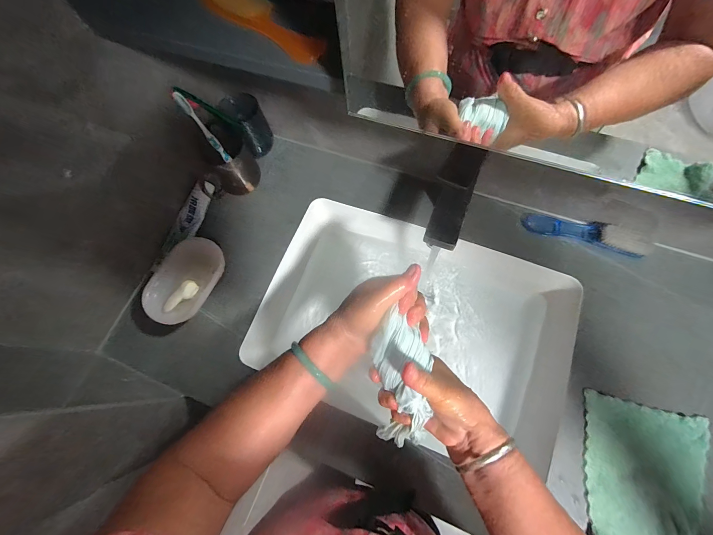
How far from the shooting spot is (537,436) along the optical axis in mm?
461

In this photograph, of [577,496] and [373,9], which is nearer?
[577,496]

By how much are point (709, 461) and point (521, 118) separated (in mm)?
537

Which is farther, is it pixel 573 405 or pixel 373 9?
pixel 373 9

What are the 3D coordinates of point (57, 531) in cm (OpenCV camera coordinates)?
(-32.4, 28.6, 33.3)

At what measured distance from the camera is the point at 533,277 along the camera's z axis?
0.561m

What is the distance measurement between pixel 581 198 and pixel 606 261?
115 mm

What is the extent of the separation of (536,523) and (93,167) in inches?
29.43

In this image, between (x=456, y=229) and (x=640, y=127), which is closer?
(x=456, y=229)

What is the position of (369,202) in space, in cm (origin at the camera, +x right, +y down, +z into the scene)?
(2.6, -12.7, 60.6)

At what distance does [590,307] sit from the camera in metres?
0.493

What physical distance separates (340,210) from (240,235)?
8.37 inches

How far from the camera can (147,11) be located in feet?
1.425

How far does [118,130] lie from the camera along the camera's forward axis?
502mm

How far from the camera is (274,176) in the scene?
0.645 meters

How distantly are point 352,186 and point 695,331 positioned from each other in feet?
1.984

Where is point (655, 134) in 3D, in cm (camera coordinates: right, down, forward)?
(150.4, -67.2, 154.7)

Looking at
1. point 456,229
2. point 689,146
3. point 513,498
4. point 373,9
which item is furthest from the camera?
point 689,146

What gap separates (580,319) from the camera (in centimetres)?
48.5

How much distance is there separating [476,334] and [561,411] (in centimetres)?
18.0

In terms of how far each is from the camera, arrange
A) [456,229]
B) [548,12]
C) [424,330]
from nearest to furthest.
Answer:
[424,330]
[456,229]
[548,12]

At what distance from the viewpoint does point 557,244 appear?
0.535m

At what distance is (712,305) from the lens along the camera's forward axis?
1.542 ft
